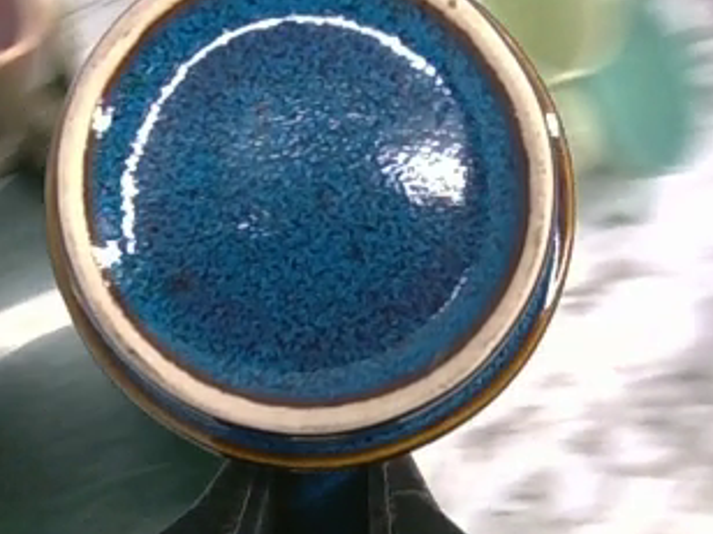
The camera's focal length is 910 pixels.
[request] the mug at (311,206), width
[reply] approximately 57 millimeters
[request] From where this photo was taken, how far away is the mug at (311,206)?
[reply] approximately 96 millimeters
